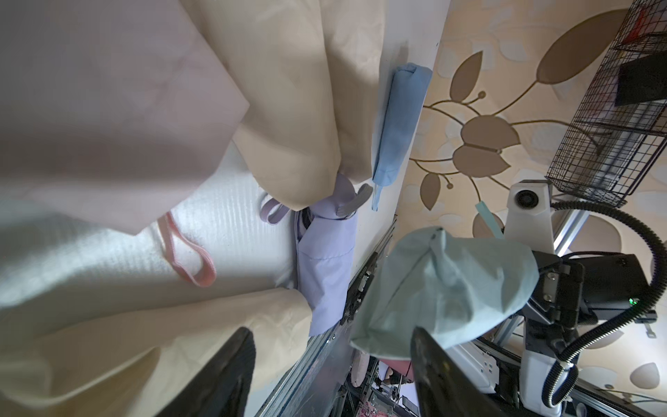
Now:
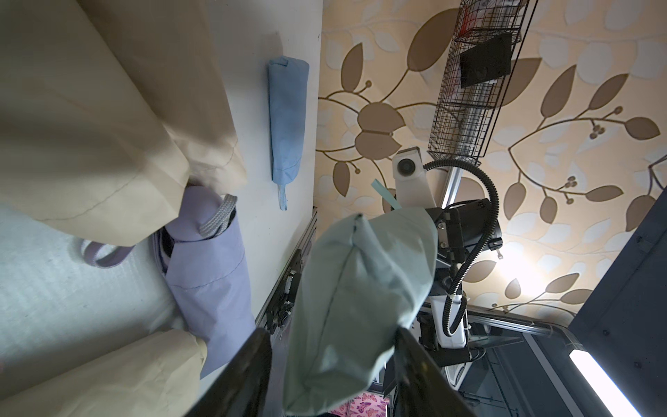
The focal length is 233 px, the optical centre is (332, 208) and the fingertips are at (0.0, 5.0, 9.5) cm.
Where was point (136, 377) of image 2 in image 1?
[278, 316]
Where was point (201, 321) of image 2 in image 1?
[312, 290]
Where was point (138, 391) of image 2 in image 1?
[279, 328]
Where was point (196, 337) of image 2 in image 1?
[307, 302]
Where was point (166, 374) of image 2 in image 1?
[292, 323]
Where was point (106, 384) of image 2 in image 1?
[264, 314]
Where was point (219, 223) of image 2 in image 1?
[353, 208]
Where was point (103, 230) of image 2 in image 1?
[290, 193]
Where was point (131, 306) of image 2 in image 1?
[271, 260]
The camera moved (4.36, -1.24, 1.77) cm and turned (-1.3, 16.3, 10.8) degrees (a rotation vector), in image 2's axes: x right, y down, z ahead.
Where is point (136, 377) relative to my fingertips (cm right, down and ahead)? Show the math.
In image 1: (278, 316)
Lens distortion: small
With the camera's turn undone = (278, 316) rotated by (1.3, -16.3, -10.8) degrees = (227, 336)
Shift in x = 227 - 136 = 91 px
Pixels from centre = 227 - 332 = -105 px
Depth = (focal length · move right - pixels from centre · move ahead) / shift = (233 · 4.36 - (-105) · 1.77) / 91 = (1015.88 - (-185.85)) / 91 = 1201.73 / 91 = 13.2 cm
Right of the camera ≈ -11.2 cm
Down from the camera ≈ 9.0 cm
From the fingertips = (right, down, depth) - fingertips = (-11.2, 9.0, 13.2) - (0.0, 5.0, 9.5) = (-11.2, 4.0, 3.7) cm
Between the fingers? no
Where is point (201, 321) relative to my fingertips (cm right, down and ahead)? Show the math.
In image 1: (312, 290)
Lens distortion: small
With the camera's turn undone = (312, 290) rotated by (1.3, -16.3, -10.8) degrees = (259, 297)
Shift in x = 259 - 201 = 58 px
Pixels from centre = 259 - 332 = -73 px
Depth = (focal length · move right - pixels from centre · move ahead) / shift = (233 · 4.36 - (-73) · 1.77) / 58 = (1015.88 - (-129.21)) / 58 = 1145.09 / 58 = 19.7 cm
Right of the camera ≈ -11.1 cm
Down from the camera ≈ 9.1 cm
From the fingertips = (right, down, depth) - fingertips = (-11.1, 9.1, 19.7) - (0.0, 5.0, 9.5) = (-11.1, 4.1, 10.2) cm
Between the fingers? no
